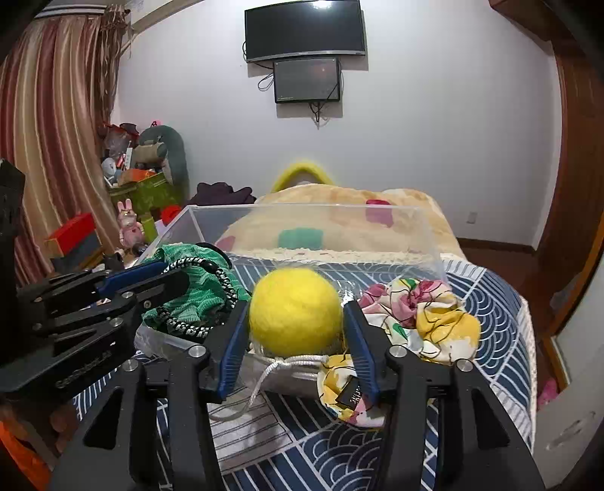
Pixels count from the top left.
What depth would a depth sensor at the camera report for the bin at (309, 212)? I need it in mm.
228
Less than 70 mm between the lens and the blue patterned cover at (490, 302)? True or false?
False.
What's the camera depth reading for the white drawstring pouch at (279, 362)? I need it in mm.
99
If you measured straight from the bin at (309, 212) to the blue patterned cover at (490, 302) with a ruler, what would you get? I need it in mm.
208
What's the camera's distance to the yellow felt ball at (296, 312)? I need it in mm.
100
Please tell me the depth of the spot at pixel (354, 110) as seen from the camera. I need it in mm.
1209
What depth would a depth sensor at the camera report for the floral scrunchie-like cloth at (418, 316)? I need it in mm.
101
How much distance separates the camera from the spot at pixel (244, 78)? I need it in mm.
1195
